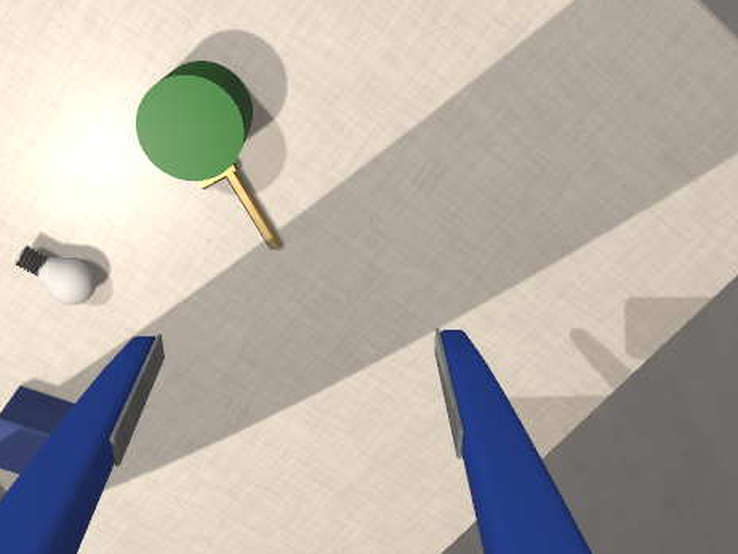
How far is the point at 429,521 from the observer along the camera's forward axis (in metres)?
0.445

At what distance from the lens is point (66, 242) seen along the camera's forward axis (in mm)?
355

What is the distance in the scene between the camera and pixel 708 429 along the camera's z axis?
1505 mm

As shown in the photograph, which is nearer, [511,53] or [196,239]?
[511,53]

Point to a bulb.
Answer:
[60, 276]

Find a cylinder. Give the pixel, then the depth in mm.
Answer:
(194, 120), 294 mm

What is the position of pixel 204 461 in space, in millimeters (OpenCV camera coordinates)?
(-97, 109, 417)

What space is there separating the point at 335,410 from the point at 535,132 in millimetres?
188

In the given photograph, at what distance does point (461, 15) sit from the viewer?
31.9 cm

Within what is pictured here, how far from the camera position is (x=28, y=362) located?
0.383 m

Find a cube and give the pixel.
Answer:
(24,428)

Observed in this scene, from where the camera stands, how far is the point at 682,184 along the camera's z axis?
35.9 centimetres

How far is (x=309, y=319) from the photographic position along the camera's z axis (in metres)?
0.380

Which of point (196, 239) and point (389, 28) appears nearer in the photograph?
point (389, 28)

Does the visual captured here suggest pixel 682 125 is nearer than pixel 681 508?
Yes

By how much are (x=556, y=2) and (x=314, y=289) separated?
0.590 feet

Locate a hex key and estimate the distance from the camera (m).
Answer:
[247, 204], 0.345 m

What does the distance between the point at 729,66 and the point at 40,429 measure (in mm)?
385

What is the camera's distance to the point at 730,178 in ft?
1.176

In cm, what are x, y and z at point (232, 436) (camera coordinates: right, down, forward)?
(-7.9, 9.3, 41.0)

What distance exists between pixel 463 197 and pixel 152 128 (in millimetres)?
152
